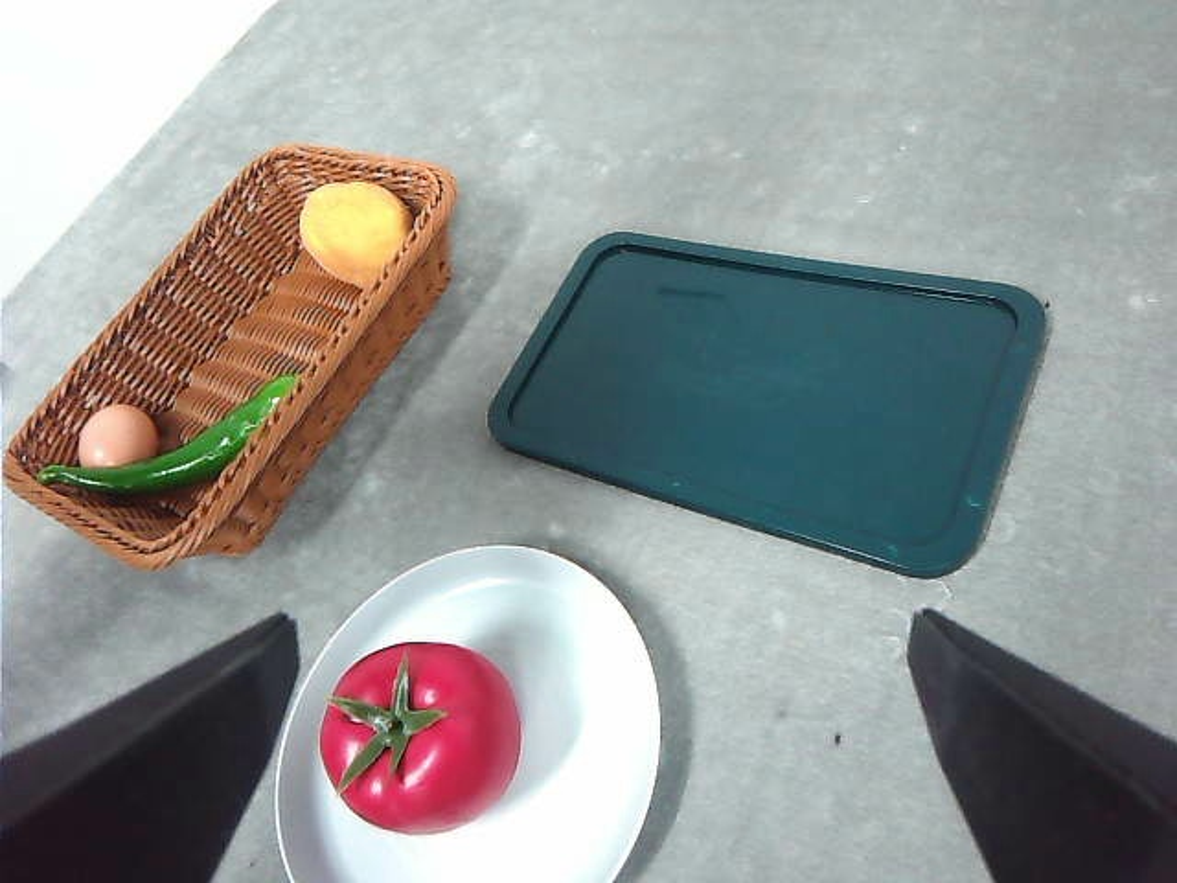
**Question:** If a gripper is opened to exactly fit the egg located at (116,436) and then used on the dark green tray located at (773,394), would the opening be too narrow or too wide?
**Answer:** Too narrow.

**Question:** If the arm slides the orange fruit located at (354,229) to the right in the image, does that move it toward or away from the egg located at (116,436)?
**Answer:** Away from.

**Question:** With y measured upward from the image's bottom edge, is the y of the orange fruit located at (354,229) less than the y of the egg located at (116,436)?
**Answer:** No.

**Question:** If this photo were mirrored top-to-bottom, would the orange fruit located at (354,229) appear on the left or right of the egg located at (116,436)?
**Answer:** Right.

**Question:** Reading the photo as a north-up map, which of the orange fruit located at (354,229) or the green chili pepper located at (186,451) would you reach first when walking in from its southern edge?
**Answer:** The green chili pepper.

